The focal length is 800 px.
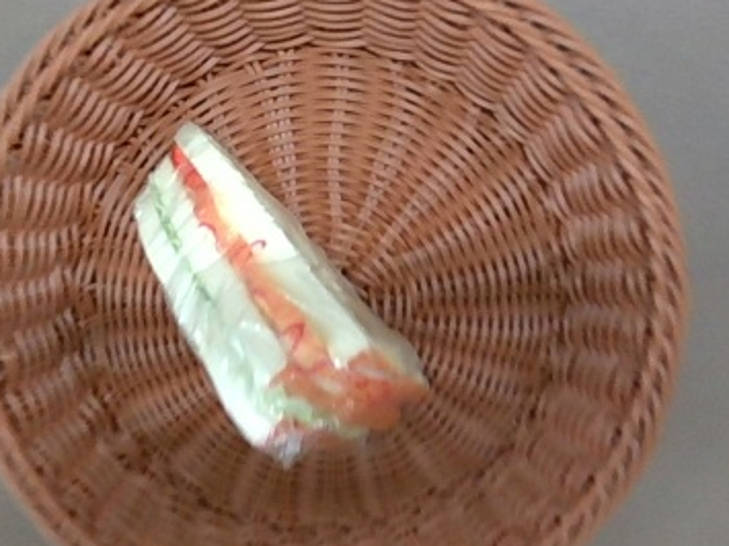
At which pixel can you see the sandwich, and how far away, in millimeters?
(274, 325), 251 millimeters

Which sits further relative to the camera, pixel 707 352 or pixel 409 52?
pixel 707 352

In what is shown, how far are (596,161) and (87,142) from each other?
0.206m

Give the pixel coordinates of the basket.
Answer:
(72, 505)

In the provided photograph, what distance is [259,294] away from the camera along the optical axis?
0.261 metres

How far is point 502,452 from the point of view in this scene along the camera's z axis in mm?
365

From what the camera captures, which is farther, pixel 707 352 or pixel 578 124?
pixel 707 352

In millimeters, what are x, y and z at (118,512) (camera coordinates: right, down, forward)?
(-110, 106, 342)

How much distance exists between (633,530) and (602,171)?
18.4 centimetres

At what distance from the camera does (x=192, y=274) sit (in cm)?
28.4

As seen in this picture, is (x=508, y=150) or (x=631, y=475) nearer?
(x=631, y=475)

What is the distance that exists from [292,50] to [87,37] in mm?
84

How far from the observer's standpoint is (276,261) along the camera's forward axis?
0.878 ft

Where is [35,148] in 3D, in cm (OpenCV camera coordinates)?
(-13.0, -4.9, 31.1)

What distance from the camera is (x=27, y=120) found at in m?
0.300

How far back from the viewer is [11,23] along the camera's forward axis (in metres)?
0.345

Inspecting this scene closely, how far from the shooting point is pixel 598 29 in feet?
1.154

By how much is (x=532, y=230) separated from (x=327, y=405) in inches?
5.79

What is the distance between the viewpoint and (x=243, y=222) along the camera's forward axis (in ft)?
0.929
